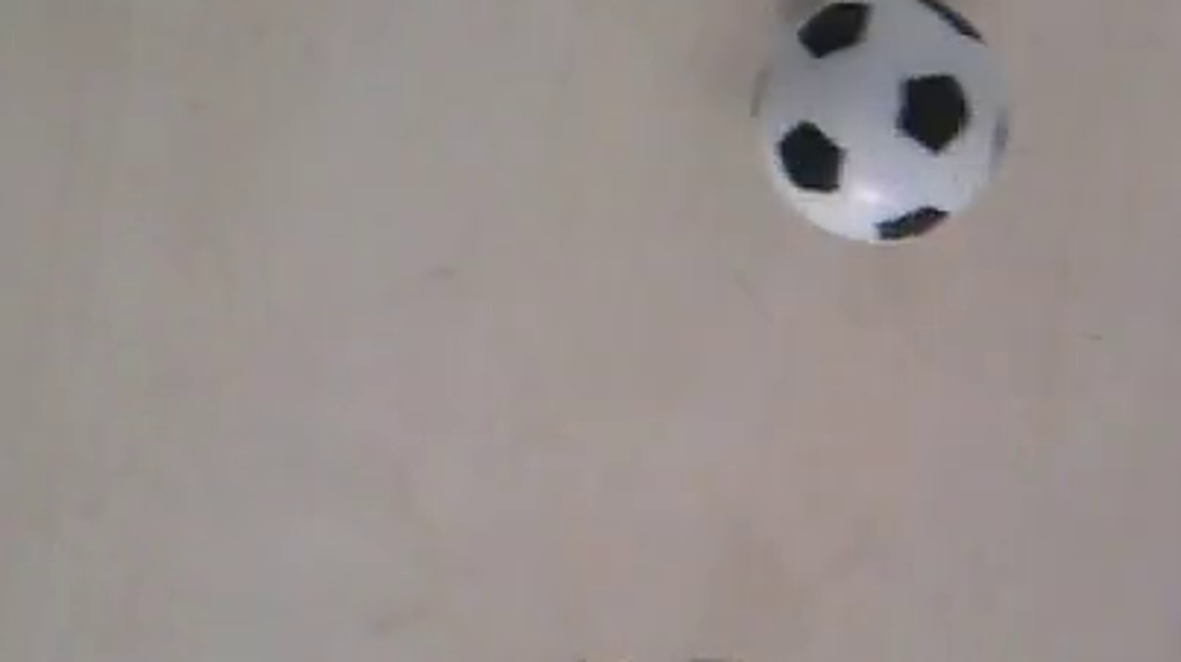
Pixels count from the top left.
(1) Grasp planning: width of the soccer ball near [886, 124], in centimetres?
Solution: 3.2
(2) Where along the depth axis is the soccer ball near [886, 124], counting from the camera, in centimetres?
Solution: 18.6
